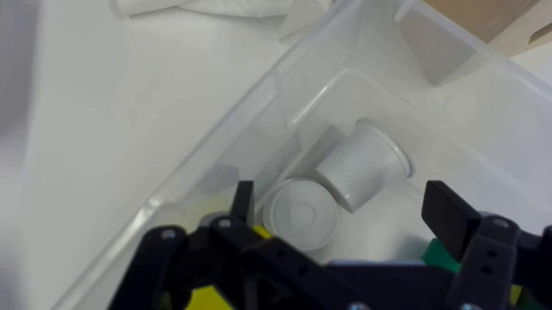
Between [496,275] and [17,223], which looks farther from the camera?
[17,223]

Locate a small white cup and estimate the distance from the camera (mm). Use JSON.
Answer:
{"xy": [364, 165], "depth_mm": 190}

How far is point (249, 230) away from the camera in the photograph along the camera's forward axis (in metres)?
0.111

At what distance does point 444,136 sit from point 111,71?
10.27 inches

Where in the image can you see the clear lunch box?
[246, 137]

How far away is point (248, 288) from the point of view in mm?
97

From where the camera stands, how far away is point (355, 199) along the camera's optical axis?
19.1 cm

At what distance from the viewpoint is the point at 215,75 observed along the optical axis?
0.810 ft

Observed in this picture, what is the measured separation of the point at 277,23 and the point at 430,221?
0.612ft

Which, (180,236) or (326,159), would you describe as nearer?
(180,236)

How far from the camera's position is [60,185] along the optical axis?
224 millimetres

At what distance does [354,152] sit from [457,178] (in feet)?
0.320

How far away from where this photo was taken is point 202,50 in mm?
251

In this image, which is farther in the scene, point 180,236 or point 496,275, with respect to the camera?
point 180,236

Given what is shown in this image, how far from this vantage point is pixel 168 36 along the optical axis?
0.253 m

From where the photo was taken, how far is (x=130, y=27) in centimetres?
25.3

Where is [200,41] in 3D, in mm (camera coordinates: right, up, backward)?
(-62, 92, -253)

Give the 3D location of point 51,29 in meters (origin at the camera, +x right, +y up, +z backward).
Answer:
(-0.179, 0.101, -0.250)

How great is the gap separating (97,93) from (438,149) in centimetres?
26.2

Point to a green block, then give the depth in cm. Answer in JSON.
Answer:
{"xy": [439, 255], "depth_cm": 20.1}
